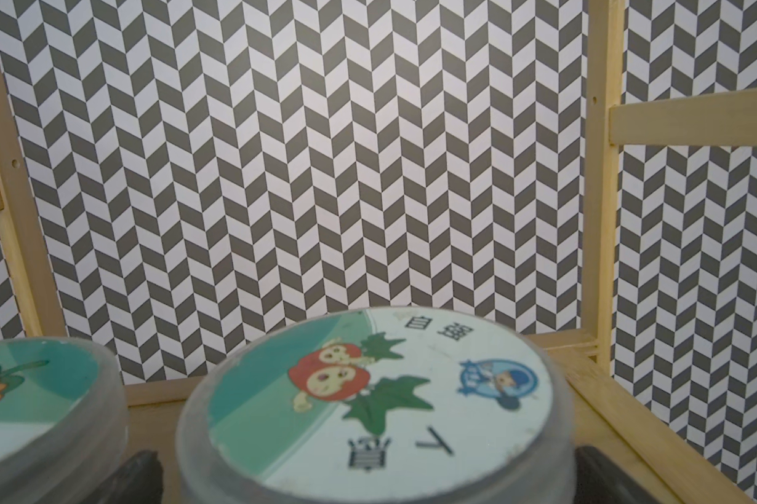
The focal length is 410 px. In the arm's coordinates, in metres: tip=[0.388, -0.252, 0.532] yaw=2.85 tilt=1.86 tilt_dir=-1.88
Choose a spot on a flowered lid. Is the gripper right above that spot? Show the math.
Flowered lid: pixel (376, 404)
Spot straight below the gripper: (342, 453)
Error right in the image ≈ 0.008 m
Error up in the image ≈ -0.006 m, ignoring height (the point only appears above the landing spot because of the viewpoint)
Image right, in the arm's axes = (cos(yaw), sin(yaw)) = (cos(2.85), sin(2.85)) = (-0.958, 0.287)
Image up, in the arm's axes = (-sin(yaw), cos(yaw)) = (-0.287, -0.958)
Move = error right × image right + error up × image up = 0.008 × (-0.958, 0.287) + (-0.006) × (-0.287, -0.958) = (-0.006, 0.008) m
Goal = tip + move = (0.388, -0.252) + (-0.006, 0.008) = (0.382, -0.244) m
Length of the move = √((-0.006)² + 0.008²) = 0.010 m
Lined up (within 0.02 m)? 0.010 < 0.02, so yes
